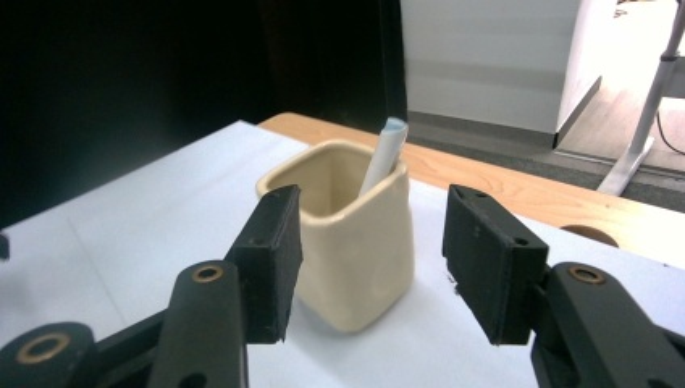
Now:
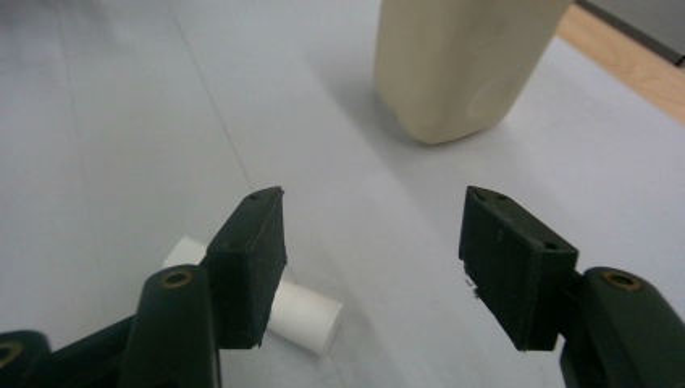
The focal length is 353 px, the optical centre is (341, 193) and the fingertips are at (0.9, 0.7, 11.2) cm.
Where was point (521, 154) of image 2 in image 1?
[442, 306]
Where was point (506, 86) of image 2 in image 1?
[396, 262]
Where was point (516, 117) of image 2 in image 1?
[425, 271]
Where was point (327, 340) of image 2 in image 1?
out of view
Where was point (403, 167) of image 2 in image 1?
[341, 362]
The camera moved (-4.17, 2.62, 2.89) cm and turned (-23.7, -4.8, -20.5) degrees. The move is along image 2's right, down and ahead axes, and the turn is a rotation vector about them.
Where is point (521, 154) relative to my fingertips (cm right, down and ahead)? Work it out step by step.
Same point in image 1: (442, 306)
Lens distortion: small
With the camera's turn undone = (442, 306) rotated by (23.7, 4.8, 20.5) degrees = (448, 192)
Parallax in x = 448 - 521 = -73 px
Pixels from centre = 448 - 341 = 107 px
Depth = (focal length * move right - pixels from centre * move ahead) / parallax = (353 * (-4.17) - 107 * 2.89) / (-73) = (-1472.01 - 309.23) / (-73) = -1781.24 / (-73) = 24.4 cm
Right of the camera = (x - centre x) * depth / focal length = (521 - 341) * 24.4 / 353 = 12.4 cm
Down from the camera = (y - centre y) * depth / focal length = (154 - 193) * 24.4 / 353 = -2.7 cm
From the fingertips = (right, down, depth) - fingertips = (12.4, -2.7, 24.4) - (0.9, 0.7, 11.2) = (11.5, -3.4, 13.2) cm
Between the fingers? no
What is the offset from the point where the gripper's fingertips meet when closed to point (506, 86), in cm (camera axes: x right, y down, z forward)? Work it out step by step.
Same point in image 1: (396, 262)
Lens distortion: small
With the camera's turn undone = (396, 262) rotated by (23.7, 4.8, 20.5) degrees = (424, 138)
Parallax in x = 424 - 506 = -82 px
Pixels from centre = 424 - 341 = 83 px
Depth = (focal length * move right - pixels from centre * move ahead) / parallax = (353 * (-4.17) - 83 * 2.89) / (-82) = (-1472.01 - 239.87) / (-82) = -1711.88 / (-82) = 20.9 cm
Right of the camera = (x - centre x) * depth / focal length = (506 - 341) * 20.9 / 353 = 9.8 cm
Down from the camera = (y - centre y) * depth / focal length = (86 - 193) * 20.9 / 353 = -6.3 cm
From the fingertips = (right, down, depth) - fingertips = (9.8, -6.3, 20.9) - (0.9, 0.7, 11.2) = (8.9, -7.0, 9.7) cm
Between the fingers? no
